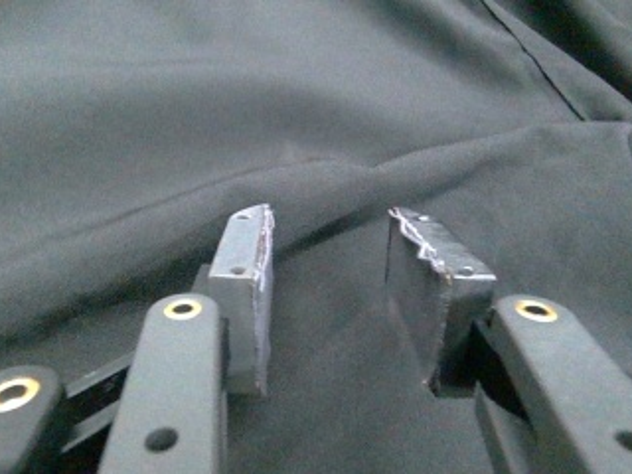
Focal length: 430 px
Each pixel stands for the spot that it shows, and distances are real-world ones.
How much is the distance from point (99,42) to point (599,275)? roughly 23.1 centimeters
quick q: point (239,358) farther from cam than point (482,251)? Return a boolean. false
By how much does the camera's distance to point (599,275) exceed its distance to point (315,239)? roughly 3.8 centimeters
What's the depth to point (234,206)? roughly 14.0 centimeters
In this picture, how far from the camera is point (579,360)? roughly 6.4 centimeters
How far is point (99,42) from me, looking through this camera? roughly 15.4 centimeters
